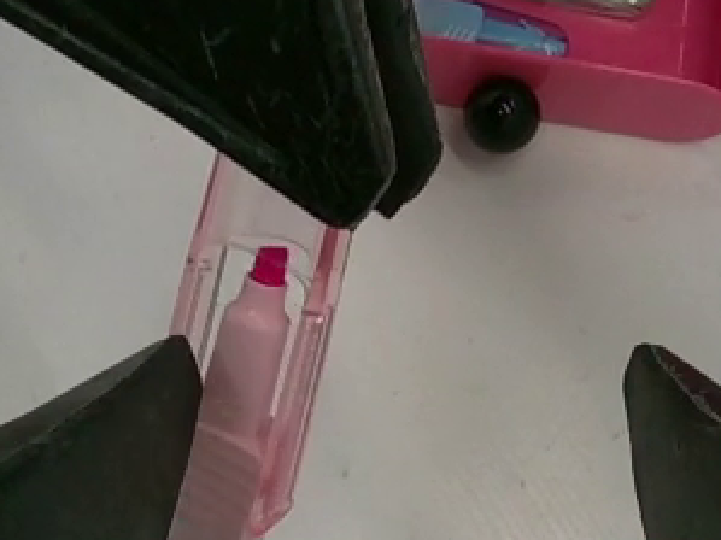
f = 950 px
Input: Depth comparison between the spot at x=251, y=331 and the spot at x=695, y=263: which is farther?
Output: spot at x=695, y=263
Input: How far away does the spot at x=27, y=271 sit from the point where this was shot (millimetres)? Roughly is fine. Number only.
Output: 383
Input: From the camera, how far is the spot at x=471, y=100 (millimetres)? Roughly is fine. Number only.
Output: 364
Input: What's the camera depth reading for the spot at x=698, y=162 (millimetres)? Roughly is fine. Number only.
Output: 378
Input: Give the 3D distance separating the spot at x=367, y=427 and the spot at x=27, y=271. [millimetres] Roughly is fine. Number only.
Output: 148
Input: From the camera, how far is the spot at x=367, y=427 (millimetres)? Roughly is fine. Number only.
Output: 351
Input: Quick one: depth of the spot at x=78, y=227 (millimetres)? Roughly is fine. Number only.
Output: 388
